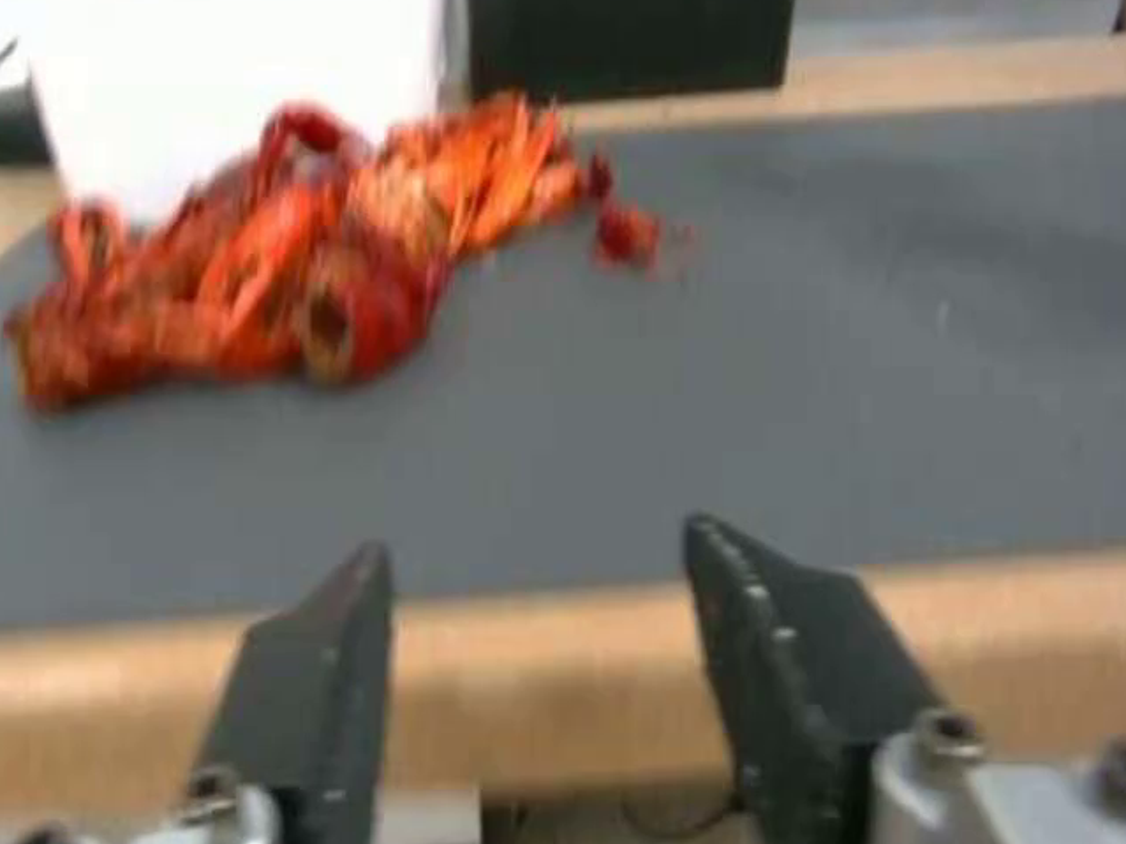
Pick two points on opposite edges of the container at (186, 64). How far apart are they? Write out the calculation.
Physical size ≈ 18.2 cm
Edge pixels: (36, 91), (443, 19)
Apparent size = √((443 − 36)² + (91 − 19)²) = 413 px
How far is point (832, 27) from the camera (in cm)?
268.9
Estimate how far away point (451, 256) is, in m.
0.322
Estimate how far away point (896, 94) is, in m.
0.564
